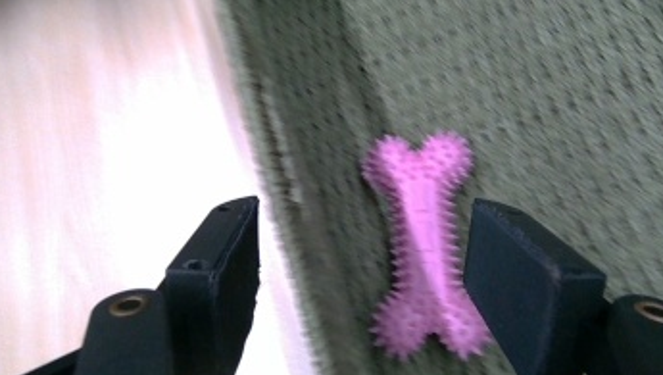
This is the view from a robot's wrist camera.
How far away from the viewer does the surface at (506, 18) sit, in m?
Roughly 0.271 metres from the viewpoint.
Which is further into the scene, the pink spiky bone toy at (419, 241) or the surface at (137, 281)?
The surface at (137, 281) is farther.
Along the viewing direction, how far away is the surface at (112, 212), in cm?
Depth: 28.6 centimetres.
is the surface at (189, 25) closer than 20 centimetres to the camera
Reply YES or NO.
NO
